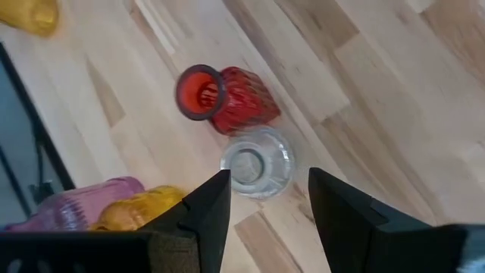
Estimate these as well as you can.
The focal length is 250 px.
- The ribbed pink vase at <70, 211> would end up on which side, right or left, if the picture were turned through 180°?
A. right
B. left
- A
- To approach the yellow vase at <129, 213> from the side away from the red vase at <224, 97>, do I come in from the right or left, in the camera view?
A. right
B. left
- B
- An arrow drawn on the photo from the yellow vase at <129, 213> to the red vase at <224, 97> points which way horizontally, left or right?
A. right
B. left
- A
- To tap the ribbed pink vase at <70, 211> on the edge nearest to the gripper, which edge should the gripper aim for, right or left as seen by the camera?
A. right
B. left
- A
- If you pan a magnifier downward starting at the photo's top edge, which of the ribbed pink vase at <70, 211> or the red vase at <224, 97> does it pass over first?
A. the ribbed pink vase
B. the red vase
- B
